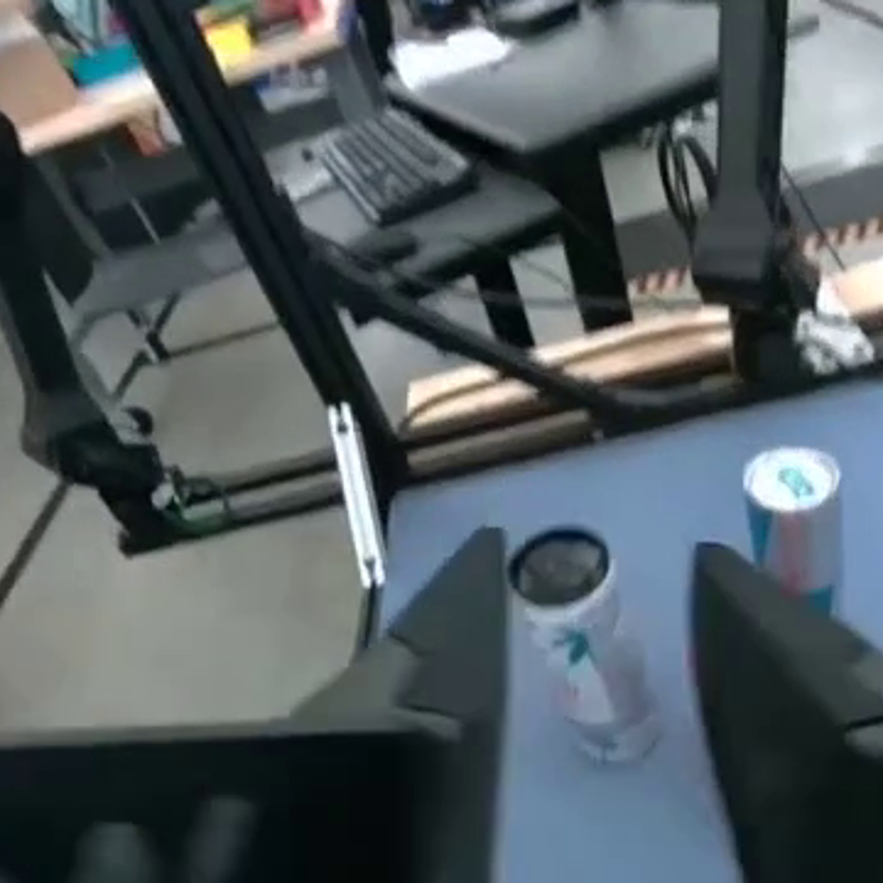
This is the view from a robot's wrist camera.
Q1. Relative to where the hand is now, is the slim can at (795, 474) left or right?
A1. right

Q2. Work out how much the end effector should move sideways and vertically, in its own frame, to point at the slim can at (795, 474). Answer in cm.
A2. right: 13.6, down: 11.6

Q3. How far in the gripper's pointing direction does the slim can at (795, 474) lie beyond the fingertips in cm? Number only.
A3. 31.7

